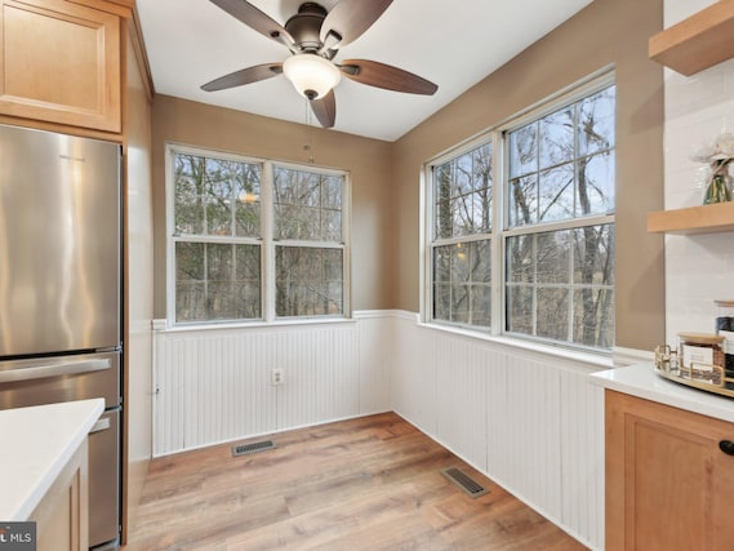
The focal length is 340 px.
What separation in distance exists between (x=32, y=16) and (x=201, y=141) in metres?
1.23

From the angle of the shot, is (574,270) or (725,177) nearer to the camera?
(725,177)

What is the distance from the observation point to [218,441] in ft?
8.82

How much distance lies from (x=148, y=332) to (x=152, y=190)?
105 cm

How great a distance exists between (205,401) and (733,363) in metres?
2.97

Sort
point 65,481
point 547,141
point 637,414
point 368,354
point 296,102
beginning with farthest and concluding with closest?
point 368,354 → point 296,102 → point 547,141 → point 637,414 → point 65,481

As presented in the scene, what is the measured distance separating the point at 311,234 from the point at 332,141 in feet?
2.89

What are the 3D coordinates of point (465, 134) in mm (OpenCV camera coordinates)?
(727, -1048, 2554)

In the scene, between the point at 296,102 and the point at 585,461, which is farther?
the point at 296,102

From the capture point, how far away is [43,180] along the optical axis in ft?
4.67

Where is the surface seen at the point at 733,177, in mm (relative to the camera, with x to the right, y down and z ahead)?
(1213, -325, 1156)

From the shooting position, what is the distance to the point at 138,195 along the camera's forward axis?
6.41 ft

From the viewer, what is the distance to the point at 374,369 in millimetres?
3334

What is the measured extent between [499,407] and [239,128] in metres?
2.87

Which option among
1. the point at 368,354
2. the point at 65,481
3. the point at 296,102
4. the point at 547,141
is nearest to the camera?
the point at 65,481

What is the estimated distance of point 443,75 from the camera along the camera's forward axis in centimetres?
231

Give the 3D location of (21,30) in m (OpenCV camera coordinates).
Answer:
(-1.48, -1.04, 1.42)

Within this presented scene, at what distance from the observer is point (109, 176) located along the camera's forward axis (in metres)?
1.56

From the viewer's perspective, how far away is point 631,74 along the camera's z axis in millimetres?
1565

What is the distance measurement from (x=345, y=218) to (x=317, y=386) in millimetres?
1584

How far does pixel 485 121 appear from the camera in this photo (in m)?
2.36

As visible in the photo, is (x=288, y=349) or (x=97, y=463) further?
(x=288, y=349)

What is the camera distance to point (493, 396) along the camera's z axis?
2.27 metres
